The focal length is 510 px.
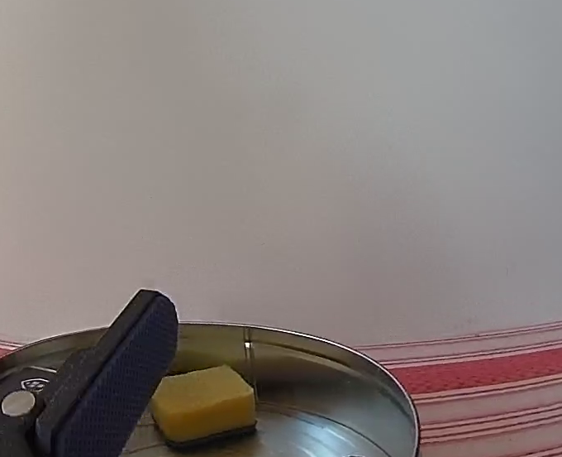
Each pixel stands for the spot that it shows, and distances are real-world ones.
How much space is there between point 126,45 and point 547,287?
489 mm

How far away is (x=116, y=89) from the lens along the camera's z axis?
446 mm

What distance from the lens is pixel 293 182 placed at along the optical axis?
1.519ft

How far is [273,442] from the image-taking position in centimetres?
32.2

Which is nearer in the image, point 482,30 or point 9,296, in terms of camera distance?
point 482,30

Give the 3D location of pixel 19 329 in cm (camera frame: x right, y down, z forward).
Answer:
(-28.4, 11.5, 49.1)

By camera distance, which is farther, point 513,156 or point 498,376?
point 513,156

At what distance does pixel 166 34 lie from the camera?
1.433 feet

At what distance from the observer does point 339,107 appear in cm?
45.0

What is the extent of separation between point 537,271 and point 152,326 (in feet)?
1.570

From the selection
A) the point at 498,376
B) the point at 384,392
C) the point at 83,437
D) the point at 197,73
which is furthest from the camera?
the point at 197,73

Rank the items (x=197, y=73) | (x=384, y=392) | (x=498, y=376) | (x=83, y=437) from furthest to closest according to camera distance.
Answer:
(x=197, y=73)
(x=498, y=376)
(x=384, y=392)
(x=83, y=437)

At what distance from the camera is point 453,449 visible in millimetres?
301

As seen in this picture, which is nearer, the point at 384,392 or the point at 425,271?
the point at 384,392

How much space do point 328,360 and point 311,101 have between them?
0.232 meters

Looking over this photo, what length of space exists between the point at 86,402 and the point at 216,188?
389 millimetres

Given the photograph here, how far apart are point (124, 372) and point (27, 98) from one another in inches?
17.42

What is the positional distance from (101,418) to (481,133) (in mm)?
451

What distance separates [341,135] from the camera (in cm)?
45.5

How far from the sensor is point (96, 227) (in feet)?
1.543

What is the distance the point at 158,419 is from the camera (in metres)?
0.313

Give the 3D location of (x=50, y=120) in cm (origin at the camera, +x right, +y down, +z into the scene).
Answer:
(-22.8, -9.4, 45.1)

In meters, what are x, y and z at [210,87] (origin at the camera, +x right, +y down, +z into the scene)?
(-0.066, -0.124, 0.446)
